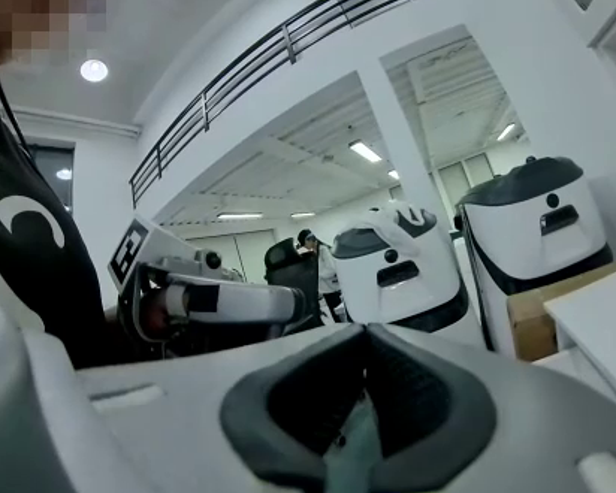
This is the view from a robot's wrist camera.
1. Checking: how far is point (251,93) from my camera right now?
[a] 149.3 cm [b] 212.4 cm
b
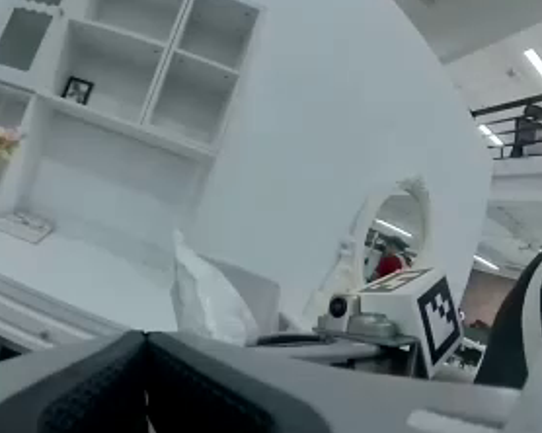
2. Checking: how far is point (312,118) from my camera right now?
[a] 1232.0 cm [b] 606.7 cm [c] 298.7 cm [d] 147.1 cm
d
